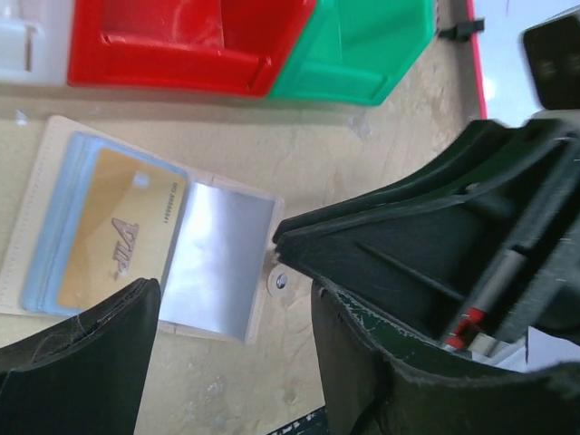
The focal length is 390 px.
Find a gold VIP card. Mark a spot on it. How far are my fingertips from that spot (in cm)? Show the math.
Where the fingertips would meet: pixel (233, 287), depth ≈ 14.8 cm
Gold VIP card: pixel (105, 240), depth ≈ 22.3 cm
Forward = object depth - fingertip depth = 22.3 - 14.8 = 7.5 cm
Right of the fingertips ≈ -7.8 cm
Down from the fingertips ≈ -1.4 cm
Total distance = sqrt(forward^2 + right^2 + down^2) = sqrt(7.5^2 + (-7.8)^2 + (-1.4)^2) = 10.9 cm
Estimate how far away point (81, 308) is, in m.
0.217
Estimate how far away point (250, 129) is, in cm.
28.3
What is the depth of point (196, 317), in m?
0.260
